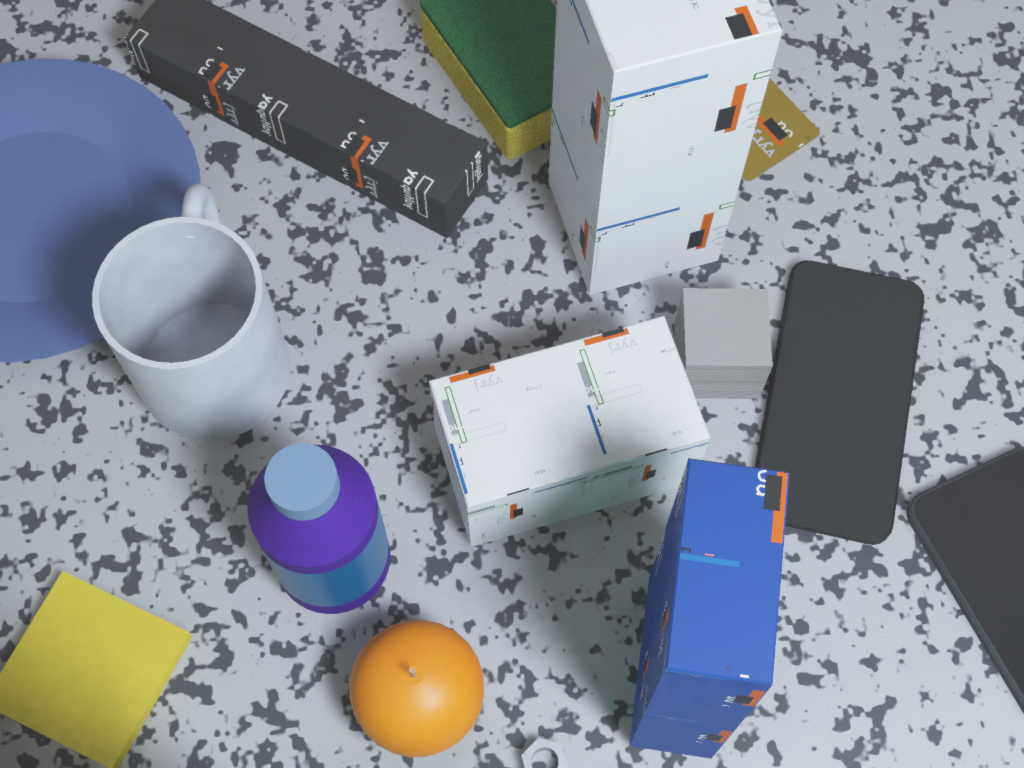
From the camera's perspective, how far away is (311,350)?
0.76 meters

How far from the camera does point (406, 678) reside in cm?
63.9

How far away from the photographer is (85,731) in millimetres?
677

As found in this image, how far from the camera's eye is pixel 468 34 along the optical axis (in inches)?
31.26

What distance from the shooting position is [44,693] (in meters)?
0.68

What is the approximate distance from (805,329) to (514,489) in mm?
194

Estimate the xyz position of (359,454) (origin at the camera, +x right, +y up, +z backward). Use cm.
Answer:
(-7.7, -3.6, -74.0)

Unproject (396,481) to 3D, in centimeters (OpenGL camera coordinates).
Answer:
(-5.8, -4.9, -73.4)

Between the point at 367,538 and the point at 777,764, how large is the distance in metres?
0.22

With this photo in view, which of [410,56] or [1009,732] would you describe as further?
[410,56]

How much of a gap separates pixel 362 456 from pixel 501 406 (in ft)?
0.32

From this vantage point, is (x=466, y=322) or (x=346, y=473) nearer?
(x=346, y=473)

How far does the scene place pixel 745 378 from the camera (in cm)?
72.7

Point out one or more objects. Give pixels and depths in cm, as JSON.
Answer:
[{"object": "box", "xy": [711, 609], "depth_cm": 53.1}]

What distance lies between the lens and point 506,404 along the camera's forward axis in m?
0.68

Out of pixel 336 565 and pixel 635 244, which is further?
pixel 635 244

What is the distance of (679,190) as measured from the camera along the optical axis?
2.287 feet

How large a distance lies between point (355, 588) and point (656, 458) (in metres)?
0.15
